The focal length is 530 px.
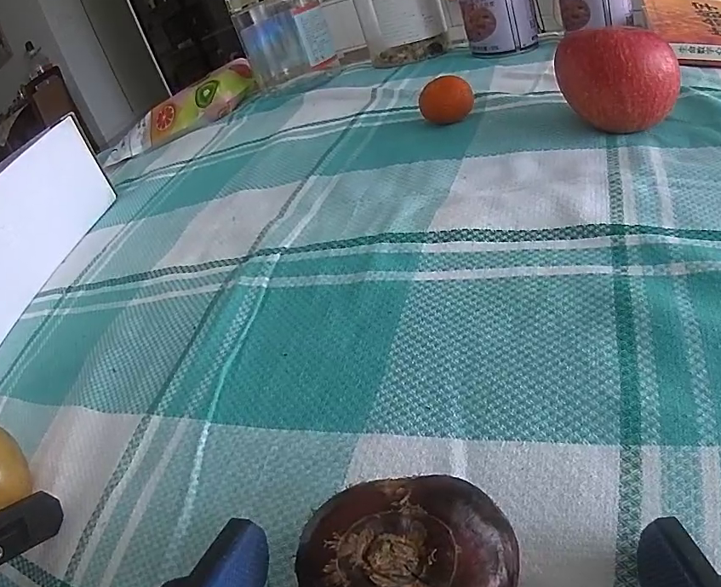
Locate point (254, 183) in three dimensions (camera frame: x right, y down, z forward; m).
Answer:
(-0.073, -0.075, 0.347)

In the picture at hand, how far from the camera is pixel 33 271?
0.377 metres

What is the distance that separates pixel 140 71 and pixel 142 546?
186.26 inches

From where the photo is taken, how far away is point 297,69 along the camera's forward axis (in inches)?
19.92

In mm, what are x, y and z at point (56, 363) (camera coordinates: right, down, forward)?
(-182, 32, 272)

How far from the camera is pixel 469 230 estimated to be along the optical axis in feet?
0.700

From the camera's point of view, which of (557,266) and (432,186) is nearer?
(557,266)

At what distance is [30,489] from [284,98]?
432mm

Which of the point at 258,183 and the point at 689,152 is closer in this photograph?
the point at 689,152

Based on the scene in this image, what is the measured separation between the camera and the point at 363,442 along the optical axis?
0.152 meters

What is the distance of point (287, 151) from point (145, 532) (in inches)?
11.26

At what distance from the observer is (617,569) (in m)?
0.096

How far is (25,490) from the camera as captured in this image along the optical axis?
7.16 inches

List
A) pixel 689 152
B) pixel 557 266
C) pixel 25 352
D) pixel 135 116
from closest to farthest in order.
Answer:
pixel 557 266
pixel 689 152
pixel 25 352
pixel 135 116

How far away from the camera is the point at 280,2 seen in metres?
0.469

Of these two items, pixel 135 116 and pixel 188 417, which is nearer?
pixel 188 417

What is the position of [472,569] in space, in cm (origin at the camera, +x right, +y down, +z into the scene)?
(2.0, 5.2, 8.8)

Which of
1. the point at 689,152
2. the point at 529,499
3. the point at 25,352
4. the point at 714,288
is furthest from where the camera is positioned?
the point at 25,352

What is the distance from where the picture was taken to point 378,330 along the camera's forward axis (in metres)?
0.189

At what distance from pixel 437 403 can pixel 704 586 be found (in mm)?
97

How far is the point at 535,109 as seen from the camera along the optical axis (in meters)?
0.301

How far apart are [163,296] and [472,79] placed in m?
0.273

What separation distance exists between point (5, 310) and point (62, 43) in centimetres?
447.3
